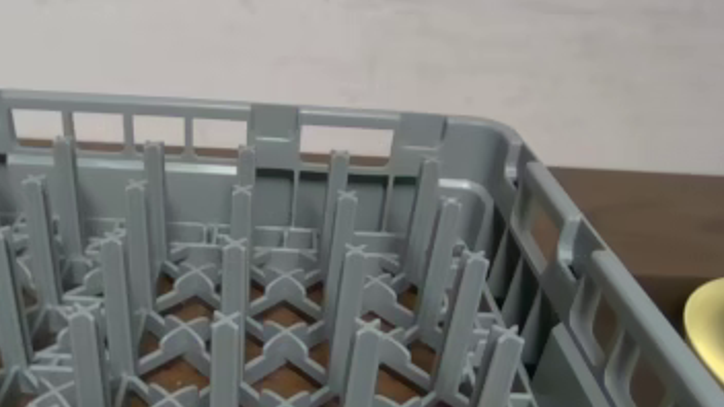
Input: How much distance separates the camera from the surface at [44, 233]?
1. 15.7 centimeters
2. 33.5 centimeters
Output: 2
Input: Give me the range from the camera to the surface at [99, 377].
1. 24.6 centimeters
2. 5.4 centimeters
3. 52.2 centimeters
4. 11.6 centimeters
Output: 1
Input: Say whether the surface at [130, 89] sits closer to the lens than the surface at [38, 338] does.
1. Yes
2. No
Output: 2
